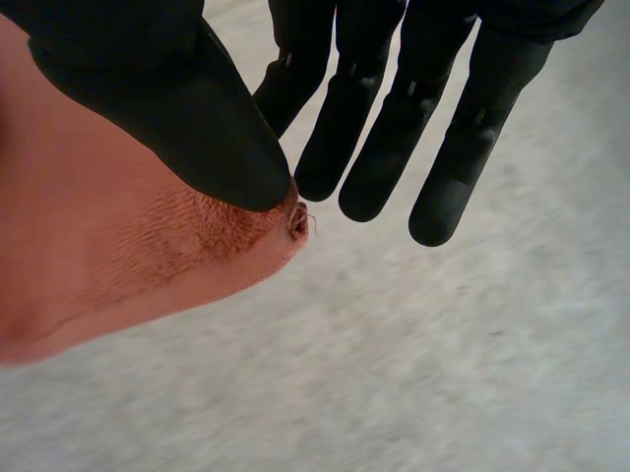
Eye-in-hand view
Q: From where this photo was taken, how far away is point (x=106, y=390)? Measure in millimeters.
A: Approximately 495 mm.
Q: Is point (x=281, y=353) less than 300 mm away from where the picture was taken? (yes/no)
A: No.
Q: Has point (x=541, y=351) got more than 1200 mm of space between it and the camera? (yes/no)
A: No.
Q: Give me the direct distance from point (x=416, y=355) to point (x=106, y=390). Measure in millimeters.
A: It's about 458 mm.
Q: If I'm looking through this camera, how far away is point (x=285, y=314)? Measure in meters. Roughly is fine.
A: The camera is 0.58 m from point (x=285, y=314).
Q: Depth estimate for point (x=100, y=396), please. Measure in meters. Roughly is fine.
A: I'd estimate 0.49 m.
